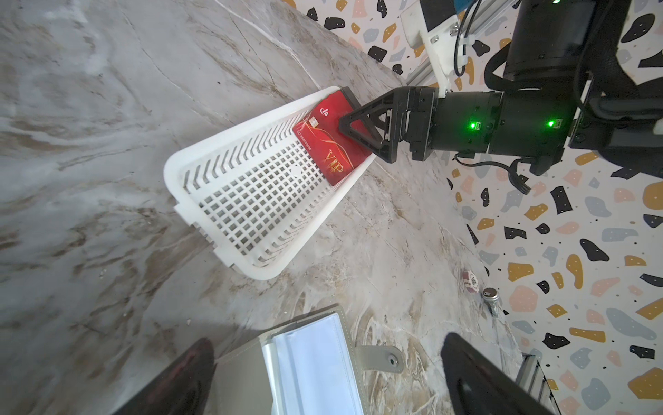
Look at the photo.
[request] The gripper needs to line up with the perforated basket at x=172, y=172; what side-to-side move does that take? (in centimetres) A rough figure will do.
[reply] left: 10 centimetres
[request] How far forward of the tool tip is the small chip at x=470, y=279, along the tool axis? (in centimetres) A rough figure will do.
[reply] 28 centimetres
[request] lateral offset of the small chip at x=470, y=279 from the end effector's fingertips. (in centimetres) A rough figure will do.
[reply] right: 27 centimetres
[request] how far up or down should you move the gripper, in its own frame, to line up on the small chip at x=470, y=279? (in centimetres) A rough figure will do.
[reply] down: 21 centimetres
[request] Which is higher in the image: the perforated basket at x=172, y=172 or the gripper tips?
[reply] the perforated basket at x=172, y=172
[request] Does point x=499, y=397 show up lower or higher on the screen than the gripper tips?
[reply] lower
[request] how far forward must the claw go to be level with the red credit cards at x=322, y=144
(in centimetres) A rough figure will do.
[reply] 23 centimetres
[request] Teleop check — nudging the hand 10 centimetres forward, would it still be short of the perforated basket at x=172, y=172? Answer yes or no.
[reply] no
